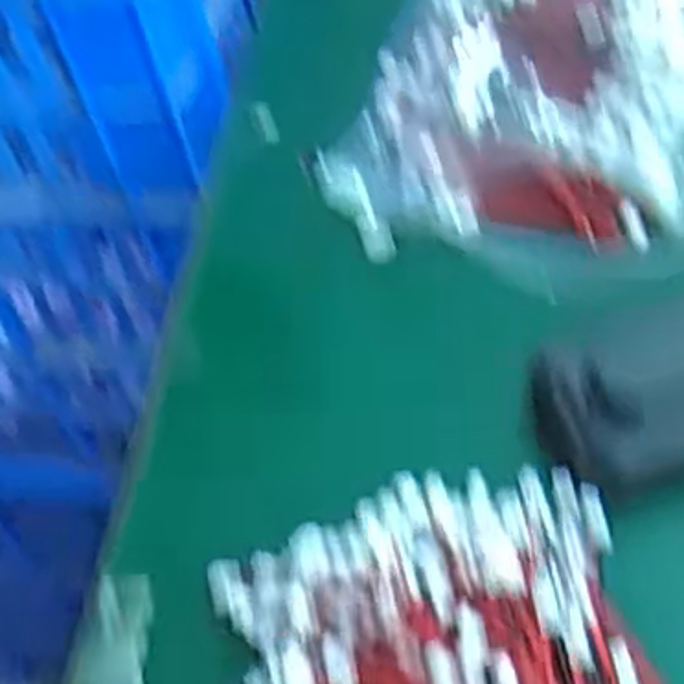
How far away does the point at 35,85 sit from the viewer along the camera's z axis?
0.471m

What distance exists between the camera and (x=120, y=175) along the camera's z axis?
51.1cm

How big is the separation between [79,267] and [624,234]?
310 millimetres

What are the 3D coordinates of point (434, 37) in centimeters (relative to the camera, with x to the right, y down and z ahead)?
(3.2, -10.5, 38.0)

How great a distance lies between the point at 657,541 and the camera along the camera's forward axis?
298 mm

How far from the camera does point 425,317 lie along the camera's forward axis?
385 mm

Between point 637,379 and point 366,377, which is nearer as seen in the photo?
point 637,379

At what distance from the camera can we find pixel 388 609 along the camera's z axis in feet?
0.955

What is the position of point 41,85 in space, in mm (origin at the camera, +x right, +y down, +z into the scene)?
(-123, -106, 472)

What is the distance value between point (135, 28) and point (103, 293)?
0.599ft

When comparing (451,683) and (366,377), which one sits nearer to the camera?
(451,683)

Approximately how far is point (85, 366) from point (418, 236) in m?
0.328

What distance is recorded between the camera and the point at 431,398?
0.398 m

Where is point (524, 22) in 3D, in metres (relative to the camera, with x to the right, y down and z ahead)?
(0.062, -0.109, 0.375)

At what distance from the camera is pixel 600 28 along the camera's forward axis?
1.198ft

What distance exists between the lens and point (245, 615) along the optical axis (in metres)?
0.301

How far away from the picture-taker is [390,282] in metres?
0.381

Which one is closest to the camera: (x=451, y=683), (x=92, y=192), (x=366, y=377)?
(x=451, y=683)

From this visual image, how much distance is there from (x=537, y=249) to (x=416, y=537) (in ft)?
0.364

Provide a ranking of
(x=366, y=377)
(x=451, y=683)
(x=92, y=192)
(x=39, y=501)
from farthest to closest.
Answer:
(x=39, y=501) > (x=92, y=192) > (x=366, y=377) > (x=451, y=683)

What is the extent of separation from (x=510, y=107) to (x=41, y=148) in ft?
0.773
